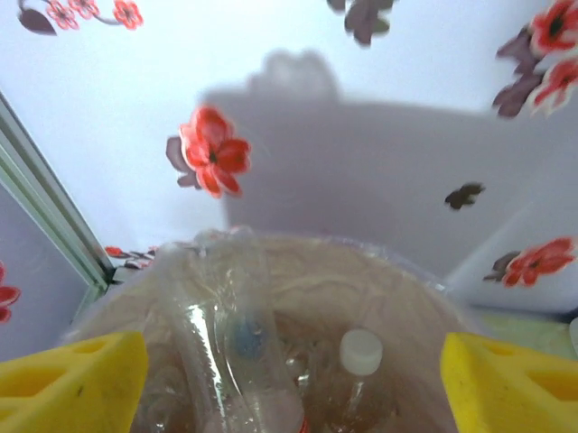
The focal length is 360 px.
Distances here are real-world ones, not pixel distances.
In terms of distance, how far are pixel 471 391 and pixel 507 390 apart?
11 mm

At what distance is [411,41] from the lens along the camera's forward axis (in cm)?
25.6

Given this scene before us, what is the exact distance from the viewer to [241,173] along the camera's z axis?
0.376 meters

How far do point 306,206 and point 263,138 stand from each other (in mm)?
103

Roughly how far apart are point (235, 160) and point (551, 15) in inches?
10.76

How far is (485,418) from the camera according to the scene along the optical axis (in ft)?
0.235

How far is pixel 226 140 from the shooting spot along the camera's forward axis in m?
0.342

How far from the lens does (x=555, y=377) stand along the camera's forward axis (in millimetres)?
67

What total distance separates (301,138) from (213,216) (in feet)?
0.539

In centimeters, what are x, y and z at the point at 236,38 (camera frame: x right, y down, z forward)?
(-4.0, -13.4, 26.5)

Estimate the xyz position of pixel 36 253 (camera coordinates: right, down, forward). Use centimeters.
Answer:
(-31.2, 4.5, 43.3)

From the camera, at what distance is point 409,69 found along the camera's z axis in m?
0.272

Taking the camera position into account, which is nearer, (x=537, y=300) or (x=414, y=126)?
(x=414, y=126)

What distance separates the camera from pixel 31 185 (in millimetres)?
384

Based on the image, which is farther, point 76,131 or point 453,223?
point 453,223

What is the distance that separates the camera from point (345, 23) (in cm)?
25.0

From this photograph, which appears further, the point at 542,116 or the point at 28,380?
the point at 542,116

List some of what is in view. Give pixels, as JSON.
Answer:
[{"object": "white-capped bottle", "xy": [358, 352]}, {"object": "clear bottle", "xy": [237, 347]}]
